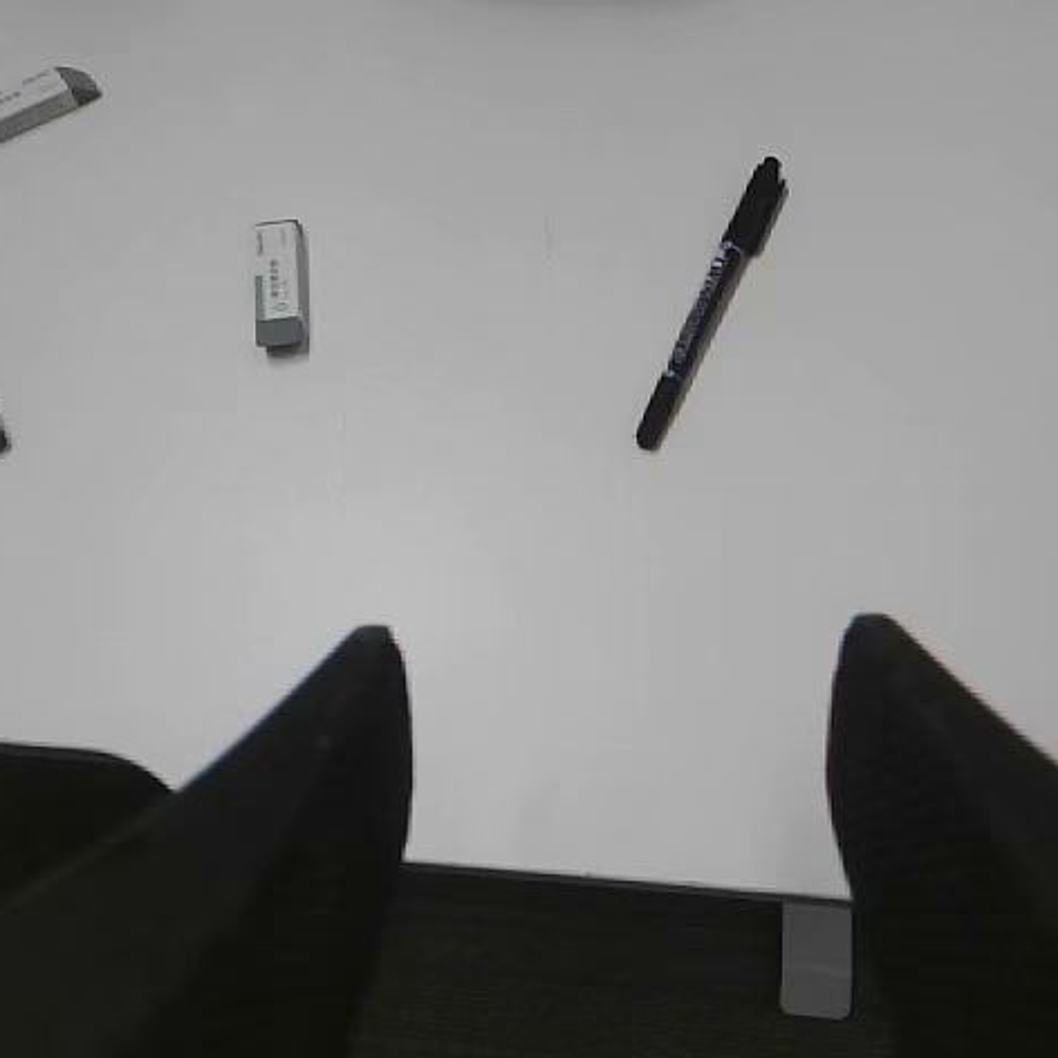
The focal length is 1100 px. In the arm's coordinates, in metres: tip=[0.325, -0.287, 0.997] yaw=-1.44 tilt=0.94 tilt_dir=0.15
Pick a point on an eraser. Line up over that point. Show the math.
Eraser: at (52, 93)
Spot straight below the gripper: (640, 941)
Gap right in the picture ≈ -0.228 m
Gap up in the picture ≈ 0.317 m
Picture right, in the arm's axes = (cos(yaw), sin(yaw)) = (cos(-1.44), sin(-1.44)) = (0.130, -0.991)
Picture up, in the arm's axes = (-sin(yaw), cos(yaw)) = (0.991, 0.130)
Move = gap right × picture right + gap up × picture up = -0.228 × (0.130, -0.991) + 0.317 × (0.991, 0.130) = (0.285, 0.267) m
New position = tip + move = (0.325, -0.287) + (0.285, 0.267) = (0.610, -0.020) m
Distance to move = √(0.285² + 0.267²) = 0.391 m
Lined up already (within 0.02 m)? 0.391 ≥ 0.02, so no
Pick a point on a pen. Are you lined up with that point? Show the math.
Pen: at (749, 227)
Spot straight below the gripper: (640, 941)
Gap right in the picture ≈ 0.046 m
Gap up in the picture ≈ 0.245 m
Picture right, in the arm's axes = (cos(yaw), sin(yaw)) = (cos(-1.44), sin(-1.44)) = (0.130, -0.991)
Picture up, in the arm's axes = (-sin(yaw), cos(yaw)) = (0.991, 0.130)
Move = gap right × picture right + gap up × picture up = 0.046 × (0.130, -0.991) + 0.245 × (0.991, 0.130) = (0.249, -0.014) m
New position = tip + move = (0.325, -0.287) + (0.249, -0.014) = (0.574, -0.301) m
Distance to move = √(0.249² + (-0.014)²) = 0.249 m
Lined up (within 0.02 m)? 0.249 ≥ 0.02, so no
